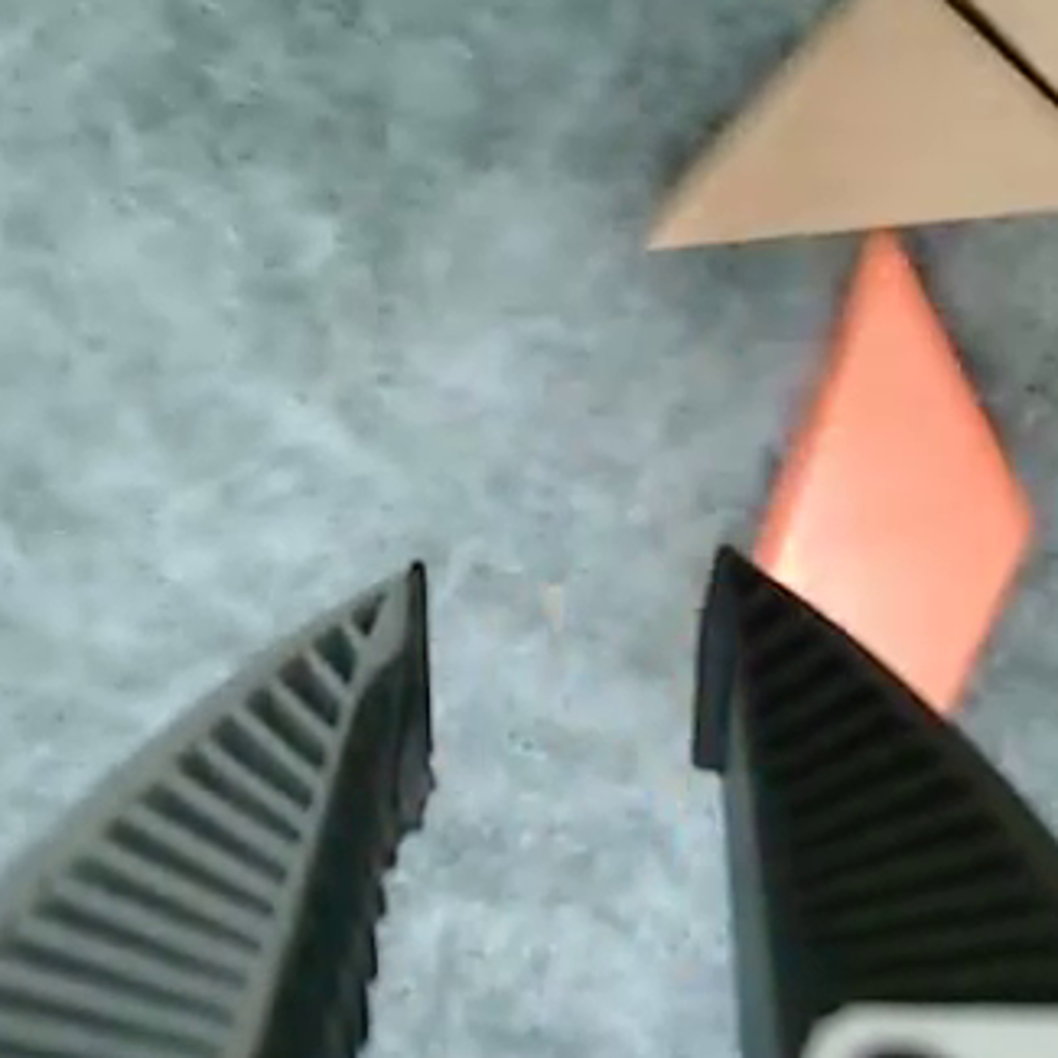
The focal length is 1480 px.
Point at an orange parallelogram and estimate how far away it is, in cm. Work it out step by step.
Position in the image: (896, 476)
Opposite edges: (799, 426), (1029, 516)
Size in pixels = √((1029 − 799)² + (516 − 426)²) = 247 px
Real size ≈ 2.5 cm
Depth = focal length × real size / size in pixels = 1480 × 2.5 / 247 = 15.0 cm
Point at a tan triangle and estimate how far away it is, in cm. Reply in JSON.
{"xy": [896, 135], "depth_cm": 13.0}
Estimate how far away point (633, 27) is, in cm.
12.8
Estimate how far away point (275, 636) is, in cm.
15.3
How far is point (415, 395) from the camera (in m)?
0.142
